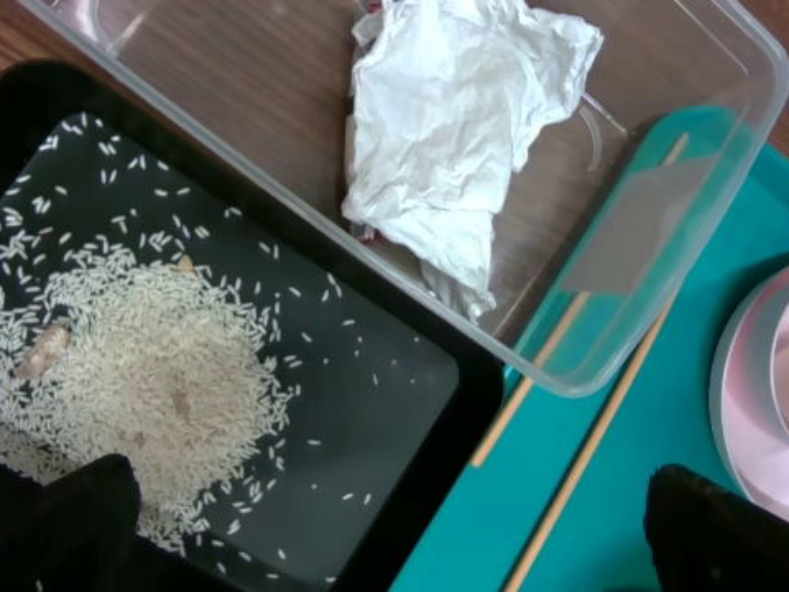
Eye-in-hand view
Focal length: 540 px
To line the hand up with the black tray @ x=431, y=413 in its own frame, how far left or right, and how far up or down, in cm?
right by 2 and down by 12

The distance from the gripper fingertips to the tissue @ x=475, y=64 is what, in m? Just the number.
0.22

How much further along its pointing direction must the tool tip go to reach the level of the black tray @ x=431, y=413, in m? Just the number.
0.17

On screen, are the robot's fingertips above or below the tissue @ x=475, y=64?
below

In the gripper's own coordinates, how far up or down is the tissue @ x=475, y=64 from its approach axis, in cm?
up by 6

